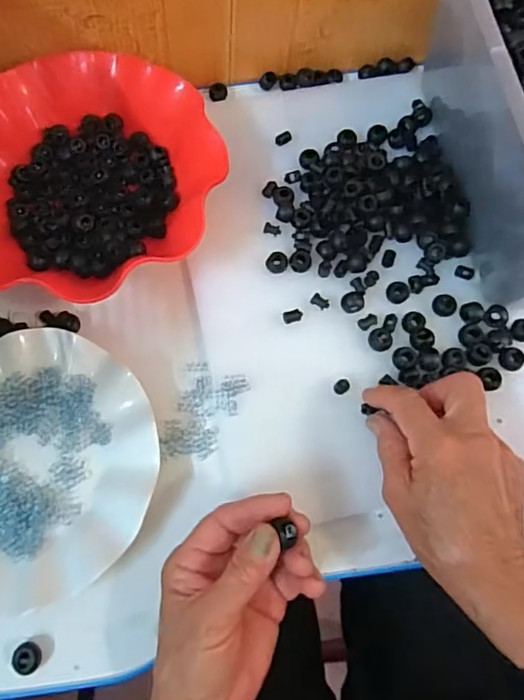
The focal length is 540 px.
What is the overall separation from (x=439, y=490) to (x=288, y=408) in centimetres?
12.3

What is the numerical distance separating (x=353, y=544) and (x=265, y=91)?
0.411 m

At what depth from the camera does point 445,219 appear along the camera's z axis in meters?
0.448

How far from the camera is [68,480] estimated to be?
0.379m

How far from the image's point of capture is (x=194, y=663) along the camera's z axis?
0.306m

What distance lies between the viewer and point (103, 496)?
373 mm

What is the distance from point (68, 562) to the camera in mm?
352

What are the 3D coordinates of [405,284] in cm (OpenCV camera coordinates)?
(11.2, -5.4, 44.4)

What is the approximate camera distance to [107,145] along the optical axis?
1.534ft

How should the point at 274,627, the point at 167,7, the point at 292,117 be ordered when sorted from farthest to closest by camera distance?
the point at 292,117, the point at 167,7, the point at 274,627

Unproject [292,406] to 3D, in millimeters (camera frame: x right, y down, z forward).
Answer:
(21, 41, 412)

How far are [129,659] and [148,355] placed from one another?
8.17 inches

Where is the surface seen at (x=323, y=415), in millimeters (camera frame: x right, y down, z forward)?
(43, 47, 410)

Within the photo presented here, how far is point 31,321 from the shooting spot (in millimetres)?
420

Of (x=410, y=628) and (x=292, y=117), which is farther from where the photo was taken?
(x=292, y=117)

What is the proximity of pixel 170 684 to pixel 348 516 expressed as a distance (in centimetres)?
15.4

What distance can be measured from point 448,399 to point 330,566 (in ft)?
0.448

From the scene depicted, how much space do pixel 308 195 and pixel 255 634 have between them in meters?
0.330

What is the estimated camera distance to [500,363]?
42.9 cm

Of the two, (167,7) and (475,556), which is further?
(167,7)

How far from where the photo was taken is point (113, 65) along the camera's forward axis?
1.439 feet

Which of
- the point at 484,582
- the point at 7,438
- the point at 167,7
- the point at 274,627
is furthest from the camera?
the point at 167,7

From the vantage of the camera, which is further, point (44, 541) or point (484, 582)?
point (44, 541)
